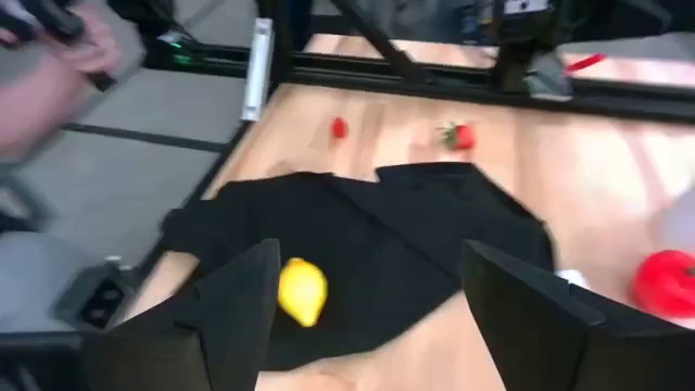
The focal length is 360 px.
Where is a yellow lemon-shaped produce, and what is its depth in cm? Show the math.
Pixel: (302, 289)
Endpoints: (290, 315), (312, 264)
Size in pixels = √((312 - 290)² + (315 - 264)²) = 56 px
Actual size ≈ 4.7 cm
Distance = focal length · actual size / size in pixels = 360 · 4.7 / 56 = 30.2 cm
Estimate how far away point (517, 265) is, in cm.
8.7
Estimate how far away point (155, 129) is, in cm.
164.7
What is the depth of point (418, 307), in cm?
32.4
